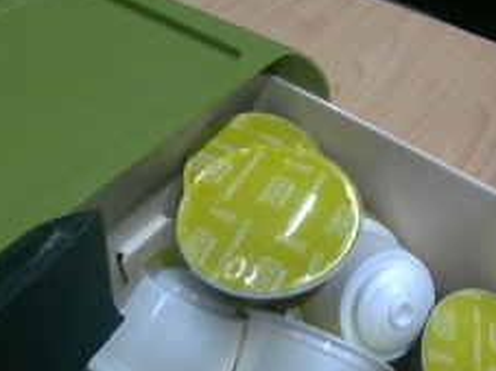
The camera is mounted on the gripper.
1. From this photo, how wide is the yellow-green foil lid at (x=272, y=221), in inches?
2.0 inches.
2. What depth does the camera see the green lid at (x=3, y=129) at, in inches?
5.6 inches.
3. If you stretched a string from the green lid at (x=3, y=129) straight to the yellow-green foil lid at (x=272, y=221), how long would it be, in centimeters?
8.6 centimeters.
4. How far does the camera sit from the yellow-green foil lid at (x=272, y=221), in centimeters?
13.2 centimeters.
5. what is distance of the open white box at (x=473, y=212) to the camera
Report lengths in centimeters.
15.5 centimeters.
